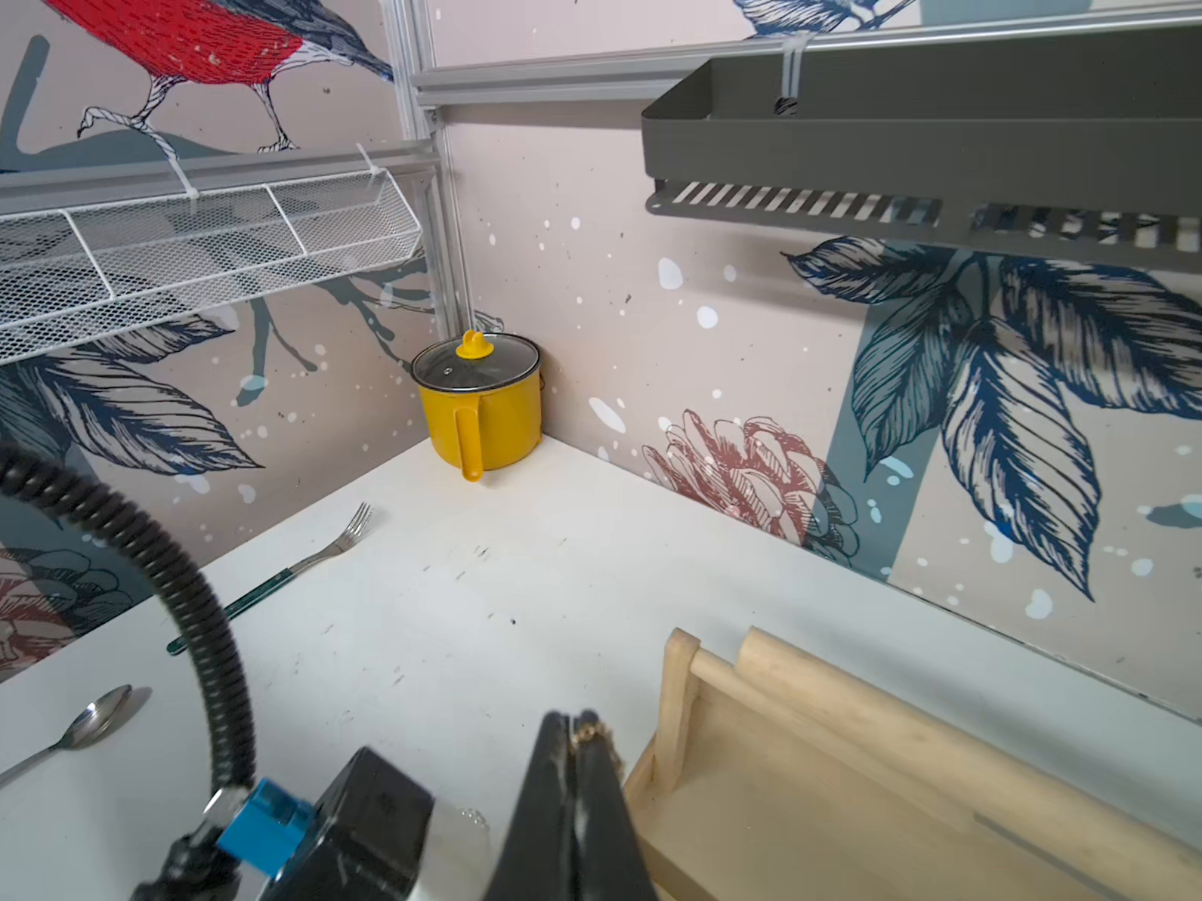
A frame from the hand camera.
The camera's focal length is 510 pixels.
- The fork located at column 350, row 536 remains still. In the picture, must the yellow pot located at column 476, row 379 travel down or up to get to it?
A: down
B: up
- A
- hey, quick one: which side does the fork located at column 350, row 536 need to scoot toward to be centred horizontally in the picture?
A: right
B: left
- A
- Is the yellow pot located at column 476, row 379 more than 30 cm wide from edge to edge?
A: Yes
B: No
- B
